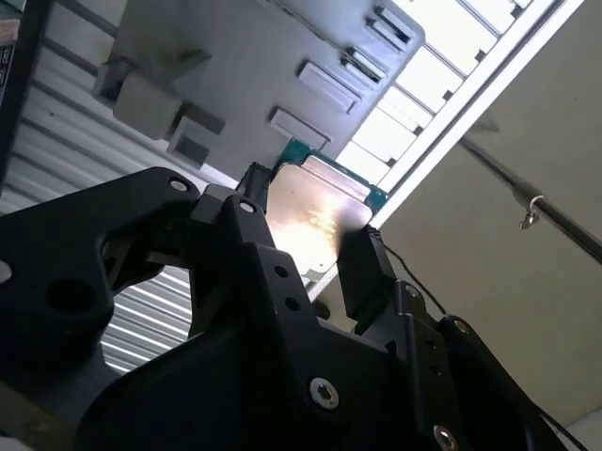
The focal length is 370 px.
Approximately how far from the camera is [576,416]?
213.8cm

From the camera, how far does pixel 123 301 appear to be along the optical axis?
469 mm

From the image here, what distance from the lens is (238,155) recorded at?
36.3 cm

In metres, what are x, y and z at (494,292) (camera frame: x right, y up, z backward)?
(0.831, -0.291, -1.583)

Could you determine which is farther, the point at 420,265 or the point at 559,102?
the point at 420,265

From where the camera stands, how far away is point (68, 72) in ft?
1.068

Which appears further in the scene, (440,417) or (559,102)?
(559,102)

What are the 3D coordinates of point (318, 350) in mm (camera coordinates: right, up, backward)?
(3, -24, -70)

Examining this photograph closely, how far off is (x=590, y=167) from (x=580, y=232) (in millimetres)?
1109

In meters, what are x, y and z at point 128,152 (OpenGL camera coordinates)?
(-0.170, 0.071, -0.366)

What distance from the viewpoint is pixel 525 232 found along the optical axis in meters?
1.420

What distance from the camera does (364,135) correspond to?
0.362 meters

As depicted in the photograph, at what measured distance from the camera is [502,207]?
135.9 cm

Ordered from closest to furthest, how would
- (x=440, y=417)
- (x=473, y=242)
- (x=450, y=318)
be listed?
(x=440, y=417) → (x=450, y=318) → (x=473, y=242)

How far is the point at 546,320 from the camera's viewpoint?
5.529 ft

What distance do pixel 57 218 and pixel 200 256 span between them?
3.8cm

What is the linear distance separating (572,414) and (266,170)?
2773 mm

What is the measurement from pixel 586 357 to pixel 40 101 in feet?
7.794

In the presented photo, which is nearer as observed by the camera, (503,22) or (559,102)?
(503,22)

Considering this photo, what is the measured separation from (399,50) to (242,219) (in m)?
0.276

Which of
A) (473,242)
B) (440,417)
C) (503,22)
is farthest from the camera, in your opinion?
(473,242)

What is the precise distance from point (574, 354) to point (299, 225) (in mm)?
2251

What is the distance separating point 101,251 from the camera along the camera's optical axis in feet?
0.238
